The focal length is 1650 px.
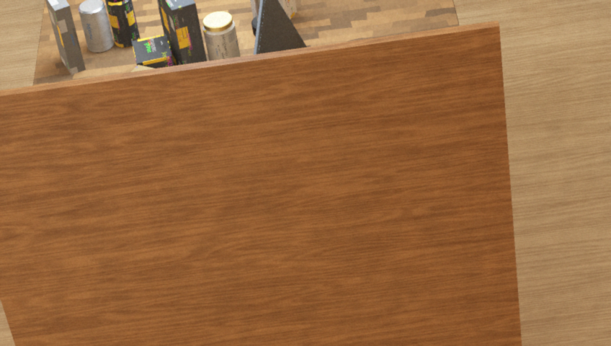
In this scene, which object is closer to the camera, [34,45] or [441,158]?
[441,158]

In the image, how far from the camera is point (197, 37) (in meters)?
3.88

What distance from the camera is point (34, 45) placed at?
548.4 cm

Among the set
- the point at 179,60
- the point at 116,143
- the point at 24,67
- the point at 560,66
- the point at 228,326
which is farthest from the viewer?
the point at 24,67

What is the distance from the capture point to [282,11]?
3881 millimetres

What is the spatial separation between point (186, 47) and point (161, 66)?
80 millimetres

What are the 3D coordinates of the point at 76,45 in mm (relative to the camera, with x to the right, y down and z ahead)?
(-555, -310, 3999)

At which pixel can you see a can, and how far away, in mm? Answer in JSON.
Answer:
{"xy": [96, 26], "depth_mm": 4049}

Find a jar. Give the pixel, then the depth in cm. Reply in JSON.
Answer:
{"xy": [220, 36], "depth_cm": 389.4}

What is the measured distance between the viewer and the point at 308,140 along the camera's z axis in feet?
10.54

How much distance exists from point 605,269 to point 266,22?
3.760 ft

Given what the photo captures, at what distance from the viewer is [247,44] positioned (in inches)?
159.18

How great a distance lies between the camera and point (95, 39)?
160.28 inches

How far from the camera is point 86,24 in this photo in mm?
4052

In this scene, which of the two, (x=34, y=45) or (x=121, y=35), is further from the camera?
(x=34, y=45)

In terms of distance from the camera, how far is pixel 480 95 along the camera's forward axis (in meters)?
3.17

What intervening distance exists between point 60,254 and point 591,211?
1660 mm

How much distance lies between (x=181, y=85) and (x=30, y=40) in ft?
8.20

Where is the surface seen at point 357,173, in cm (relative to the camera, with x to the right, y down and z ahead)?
(10.2, 0.1, 326.9)
